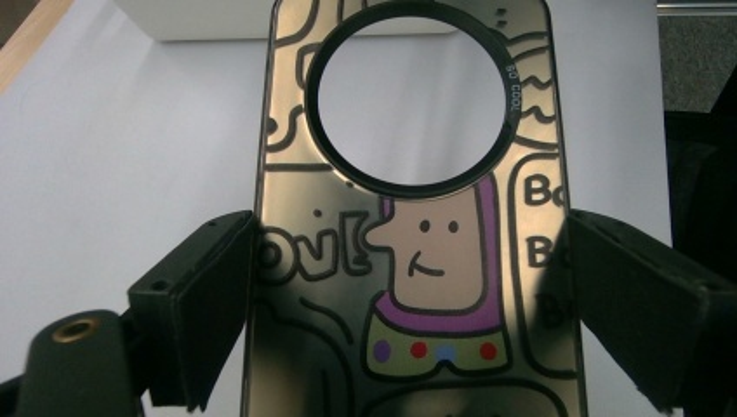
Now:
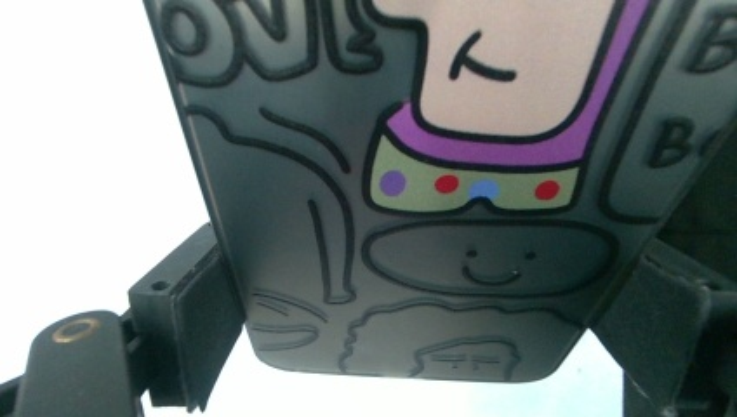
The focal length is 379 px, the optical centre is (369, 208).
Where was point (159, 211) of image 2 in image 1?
hidden
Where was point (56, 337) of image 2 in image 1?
on the gripper
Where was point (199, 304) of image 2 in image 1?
on the gripper
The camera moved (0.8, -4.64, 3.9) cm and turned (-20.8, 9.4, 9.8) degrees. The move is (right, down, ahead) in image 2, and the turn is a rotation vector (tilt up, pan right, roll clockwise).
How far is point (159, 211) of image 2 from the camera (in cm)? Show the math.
Match in image 1: hidden, so can't triangulate
Estimated depth ≈ 16.0 cm
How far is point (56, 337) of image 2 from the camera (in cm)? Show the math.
Match in image 1: it moves with the camera, so can't triangulate
Estimated depth ≈ 5.8 cm
